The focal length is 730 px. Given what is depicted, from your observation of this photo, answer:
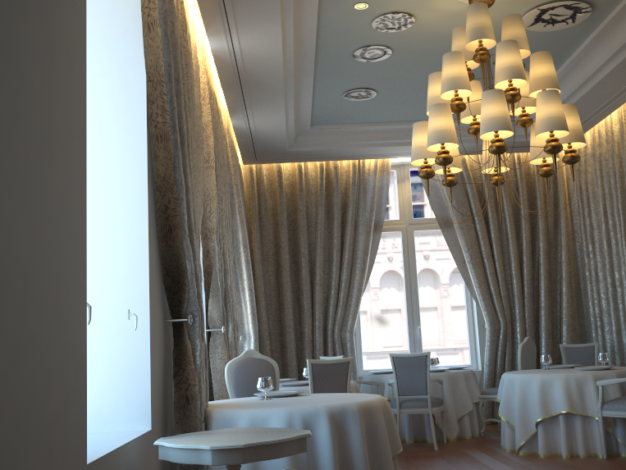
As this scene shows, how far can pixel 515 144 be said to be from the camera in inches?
427

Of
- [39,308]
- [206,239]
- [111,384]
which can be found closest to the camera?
[39,308]

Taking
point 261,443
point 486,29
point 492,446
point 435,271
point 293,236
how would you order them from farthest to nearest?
point 435,271
point 293,236
point 492,446
point 486,29
point 261,443

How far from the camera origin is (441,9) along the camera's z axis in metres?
6.91

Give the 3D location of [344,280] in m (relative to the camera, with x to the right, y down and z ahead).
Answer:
(0.48, 0.67, 10.86)

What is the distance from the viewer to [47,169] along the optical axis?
2.70 metres

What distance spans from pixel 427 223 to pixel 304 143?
251cm

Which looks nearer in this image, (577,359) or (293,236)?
(577,359)

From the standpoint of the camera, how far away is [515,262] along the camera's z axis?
11.0 m

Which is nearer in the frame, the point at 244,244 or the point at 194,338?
the point at 194,338

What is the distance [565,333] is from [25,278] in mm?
9712

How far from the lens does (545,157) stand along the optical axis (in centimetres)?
657

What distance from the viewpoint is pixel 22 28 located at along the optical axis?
251 centimetres

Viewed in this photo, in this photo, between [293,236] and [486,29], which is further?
[293,236]

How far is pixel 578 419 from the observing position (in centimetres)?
735

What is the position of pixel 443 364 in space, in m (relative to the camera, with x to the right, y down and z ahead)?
(3.15, 3.13, 17.59)

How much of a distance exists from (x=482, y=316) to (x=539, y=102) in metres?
5.89

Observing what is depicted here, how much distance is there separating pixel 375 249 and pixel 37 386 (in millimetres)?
8886

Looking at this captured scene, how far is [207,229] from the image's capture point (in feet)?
23.3

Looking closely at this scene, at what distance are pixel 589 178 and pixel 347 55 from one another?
4.65 metres

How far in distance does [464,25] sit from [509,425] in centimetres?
424

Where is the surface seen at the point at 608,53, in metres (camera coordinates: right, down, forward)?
(3.16, -1.94, 7.80)

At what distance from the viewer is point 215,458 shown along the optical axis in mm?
3484
